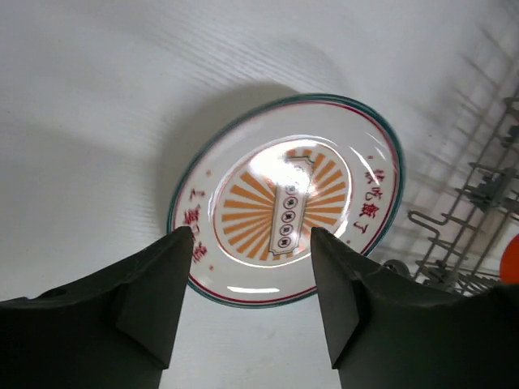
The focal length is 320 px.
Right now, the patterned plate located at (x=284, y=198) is 4 inches from the gripper tips.
